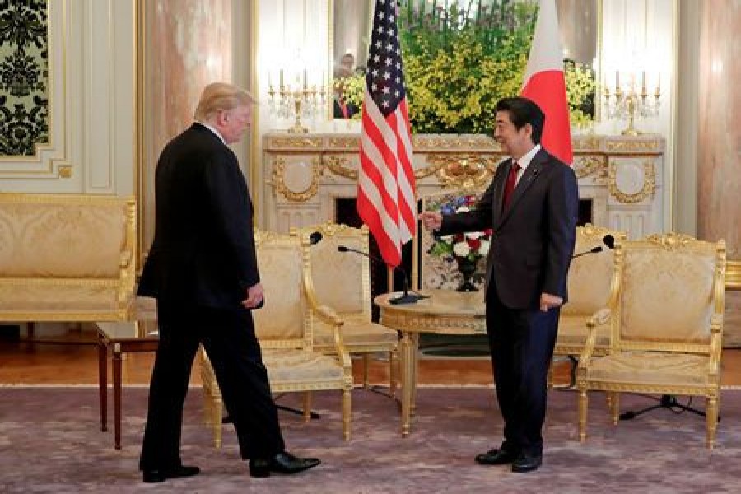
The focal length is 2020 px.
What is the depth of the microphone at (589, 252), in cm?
1085.7
